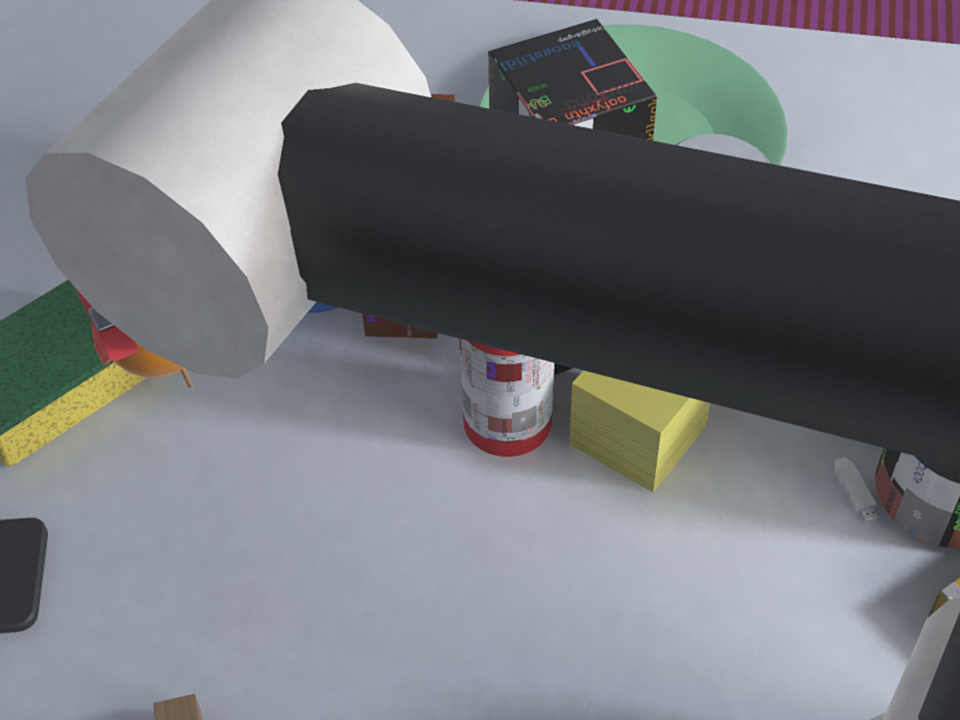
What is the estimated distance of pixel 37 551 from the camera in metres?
0.829

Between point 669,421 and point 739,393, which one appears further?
point 669,421

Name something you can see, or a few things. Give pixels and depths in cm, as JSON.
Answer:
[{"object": "plug", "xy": [855, 488], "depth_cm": 84.9}]

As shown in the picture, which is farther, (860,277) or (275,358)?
(275,358)

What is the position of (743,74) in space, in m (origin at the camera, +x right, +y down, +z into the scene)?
(0.187, -0.203, 1.051)

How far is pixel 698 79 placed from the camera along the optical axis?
41.87 inches

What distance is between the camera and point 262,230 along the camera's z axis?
491 millimetres

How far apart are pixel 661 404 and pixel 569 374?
101mm

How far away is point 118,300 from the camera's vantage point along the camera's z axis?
54.5 centimetres

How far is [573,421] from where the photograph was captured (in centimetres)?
85.9

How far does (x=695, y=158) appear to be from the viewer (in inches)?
18.53

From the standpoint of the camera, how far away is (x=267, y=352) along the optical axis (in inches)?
20.36

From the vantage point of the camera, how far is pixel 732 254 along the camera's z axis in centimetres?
44.4

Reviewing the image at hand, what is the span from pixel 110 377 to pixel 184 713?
22.9 cm

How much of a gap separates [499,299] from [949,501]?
1.342 feet

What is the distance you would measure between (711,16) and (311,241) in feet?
7.297

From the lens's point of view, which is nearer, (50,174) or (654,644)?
(50,174)

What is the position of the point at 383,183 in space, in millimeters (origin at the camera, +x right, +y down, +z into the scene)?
(-32, -58, 485)
